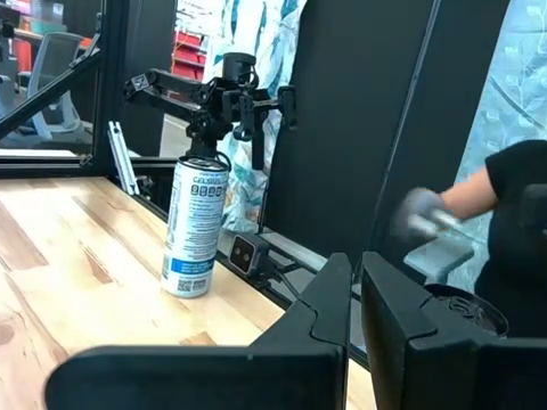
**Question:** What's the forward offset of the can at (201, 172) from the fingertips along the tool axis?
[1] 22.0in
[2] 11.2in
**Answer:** [2] 11.2in

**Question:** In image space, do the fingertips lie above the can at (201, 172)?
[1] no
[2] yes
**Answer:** [1] no

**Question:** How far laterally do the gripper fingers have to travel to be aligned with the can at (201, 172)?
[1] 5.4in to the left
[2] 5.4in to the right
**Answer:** [1] 5.4in to the left

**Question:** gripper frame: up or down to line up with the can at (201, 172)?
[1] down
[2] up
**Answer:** [1] down

